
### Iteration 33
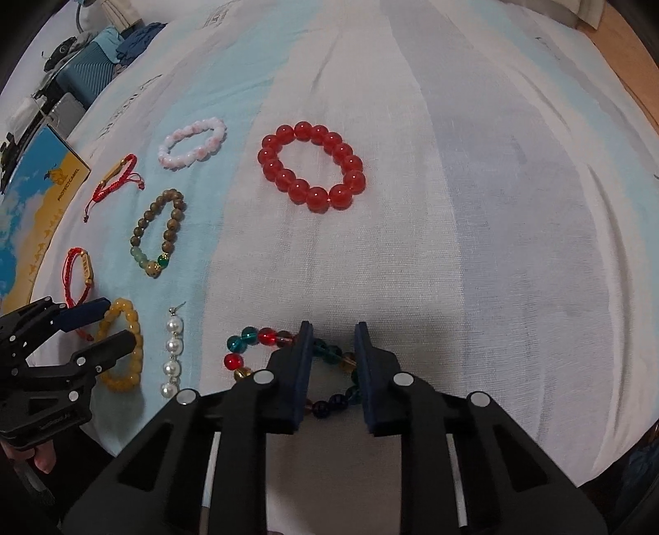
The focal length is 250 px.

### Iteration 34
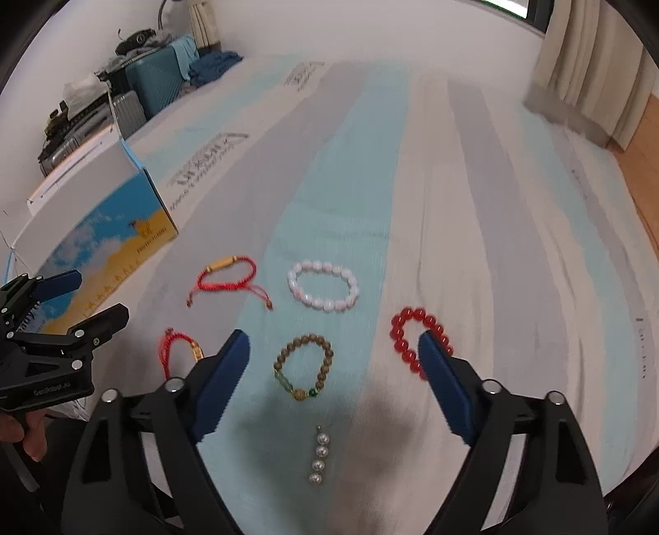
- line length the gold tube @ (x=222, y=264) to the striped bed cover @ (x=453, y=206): 35.3 centimetres
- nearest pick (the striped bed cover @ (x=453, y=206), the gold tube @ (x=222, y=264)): The gold tube

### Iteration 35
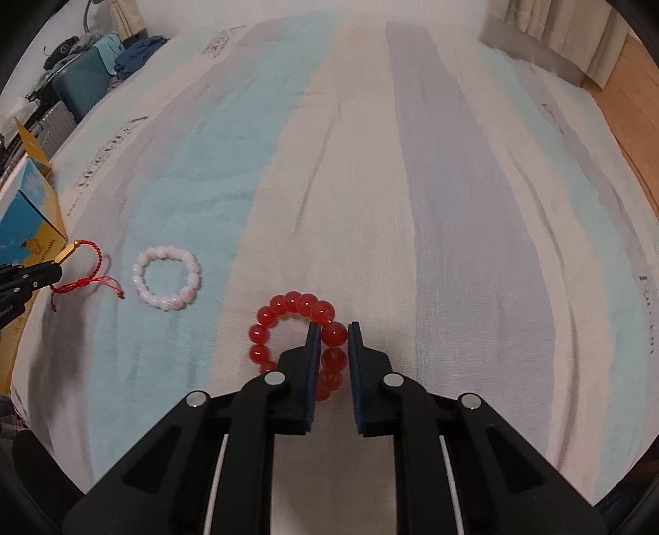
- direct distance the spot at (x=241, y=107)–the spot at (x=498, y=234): 38.7 centimetres
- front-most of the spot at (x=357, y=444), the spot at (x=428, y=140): The spot at (x=357, y=444)

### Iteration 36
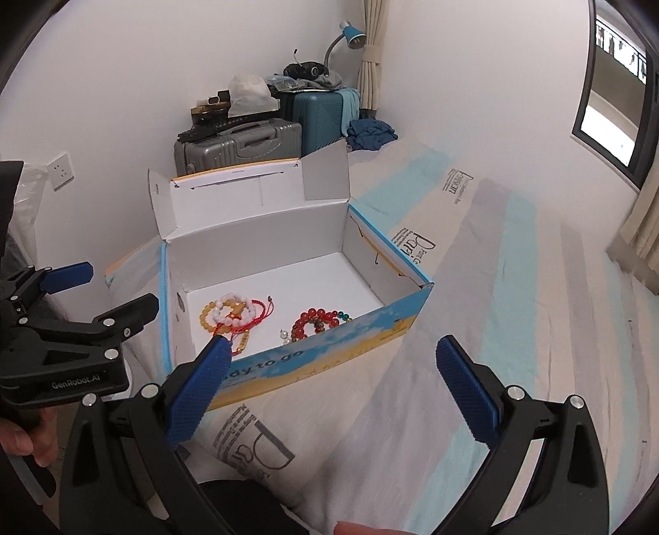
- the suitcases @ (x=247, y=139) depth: 71.6 centimetres
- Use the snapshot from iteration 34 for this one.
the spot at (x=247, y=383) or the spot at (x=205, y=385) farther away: The spot at (x=247, y=383)
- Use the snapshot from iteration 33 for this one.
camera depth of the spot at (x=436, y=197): 14.3 centimetres
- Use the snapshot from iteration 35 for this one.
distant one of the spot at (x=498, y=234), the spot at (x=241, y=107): The spot at (x=241, y=107)
